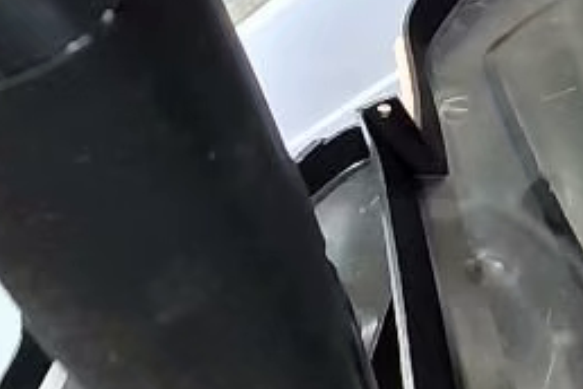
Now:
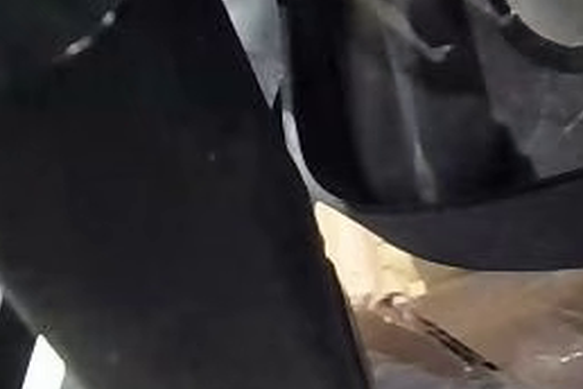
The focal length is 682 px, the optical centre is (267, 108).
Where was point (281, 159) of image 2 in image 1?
on the gripper
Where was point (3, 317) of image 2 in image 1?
out of view
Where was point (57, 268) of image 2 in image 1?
on the gripper
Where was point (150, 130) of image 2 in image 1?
on the gripper
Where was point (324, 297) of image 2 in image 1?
on the gripper
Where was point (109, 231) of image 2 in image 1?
on the gripper
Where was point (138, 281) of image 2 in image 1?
on the gripper
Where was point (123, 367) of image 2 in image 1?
on the gripper
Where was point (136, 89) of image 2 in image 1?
on the gripper
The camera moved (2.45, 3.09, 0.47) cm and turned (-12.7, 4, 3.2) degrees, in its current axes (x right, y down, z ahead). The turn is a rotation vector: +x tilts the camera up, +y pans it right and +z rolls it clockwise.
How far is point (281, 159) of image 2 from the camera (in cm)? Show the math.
Match in image 1: it moves with the camera, so can't triangulate
Depth ≈ 8.1 cm
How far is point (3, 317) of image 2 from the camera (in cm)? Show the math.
Match in image 1: out of view, so can't triangulate
Depth ≈ 32.1 cm
